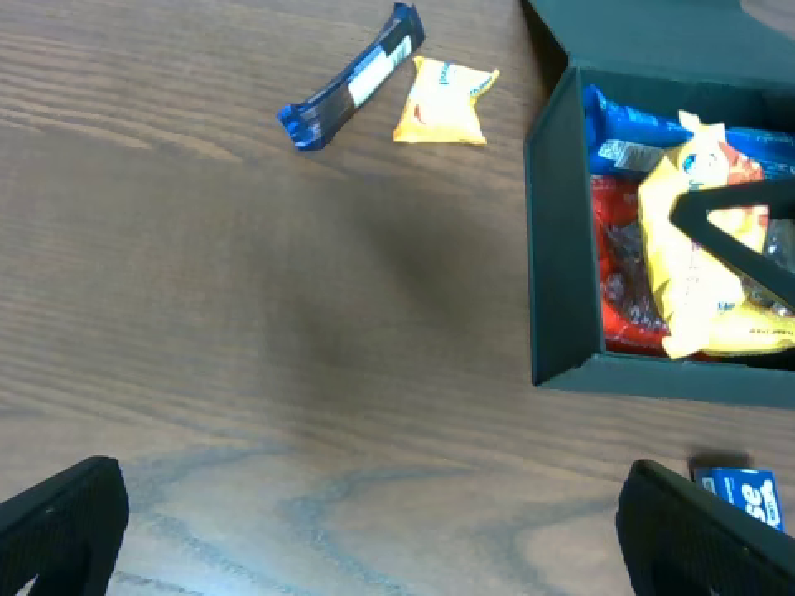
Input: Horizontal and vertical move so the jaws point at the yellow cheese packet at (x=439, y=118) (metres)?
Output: Move the gripper 0.048 meters right and 0.022 meters up.
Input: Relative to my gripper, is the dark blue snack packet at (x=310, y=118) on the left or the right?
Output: From what I can see, left.
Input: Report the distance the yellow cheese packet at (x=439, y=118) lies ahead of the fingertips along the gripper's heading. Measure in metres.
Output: That'd be 0.311 meters.
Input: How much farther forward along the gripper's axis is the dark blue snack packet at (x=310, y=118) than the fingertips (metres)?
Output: Still 0.300 meters.
